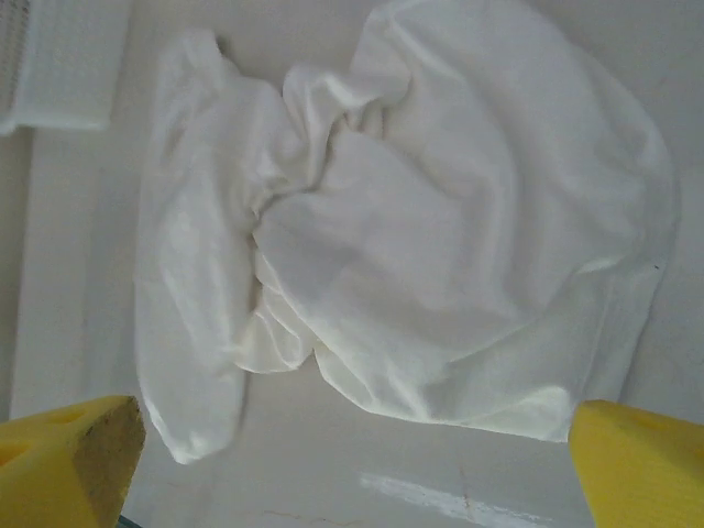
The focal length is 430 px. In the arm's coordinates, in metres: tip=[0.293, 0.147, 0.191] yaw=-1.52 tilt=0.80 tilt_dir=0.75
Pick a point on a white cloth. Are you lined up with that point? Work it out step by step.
White cloth: at (441, 219)
Going straight down, the gripper lands at: (525, 356)
Offset right in the picture ≈ -0.047 m
Offset up in the picture ≈ 0.081 m
Picture right, in the arm's axes = (cos(yaw), sin(yaw)) = (cos(-1.52), sin(-1.52)) = (0.051, -0.999)
Picture up, in the arm's axes = (-sin(yaw), cos(yaw)) = (0.999, 0.051)
Move = offset right × picture right + offset up × picture up = -0.047 × (0.051, -0.999) + 0.081 × (0.999, 0.051) = (0.079, 0.051) m
New position = tip + move = (0.293, 0.147) + (0.079, 0.051) = (0.372, 0.198) m
Length of the move = √(0.079² + 0.051²) = 0.094 m
Lined up (within 0.02 m)? 0.094 ≥ 0.02, so no
